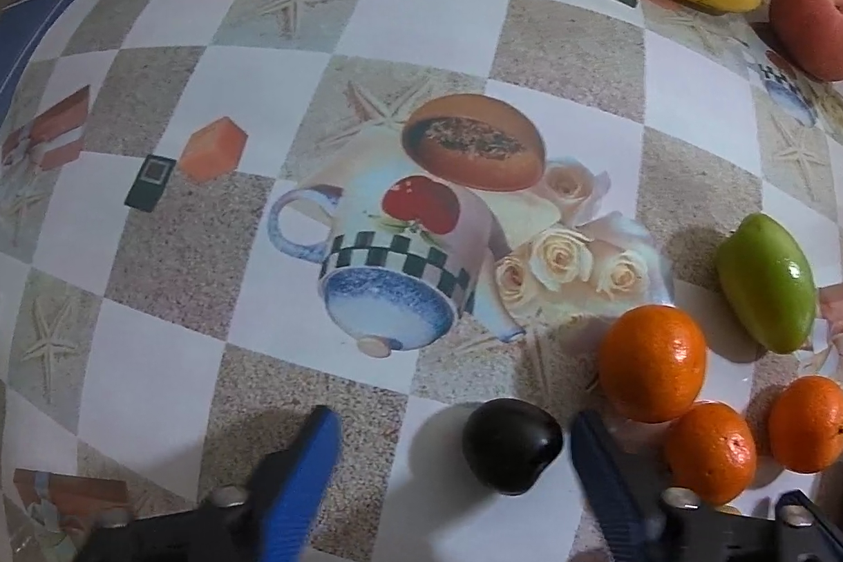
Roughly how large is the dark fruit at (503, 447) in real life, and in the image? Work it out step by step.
Physical size ≈ 2.7 cm
Edge pixels: (477, 479), (538, 406)
Size in pixels = √((538 − 477)² + (479 − 406)²) = 95 px
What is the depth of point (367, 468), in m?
0.126
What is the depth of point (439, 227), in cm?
14.1
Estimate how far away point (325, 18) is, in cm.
15.3
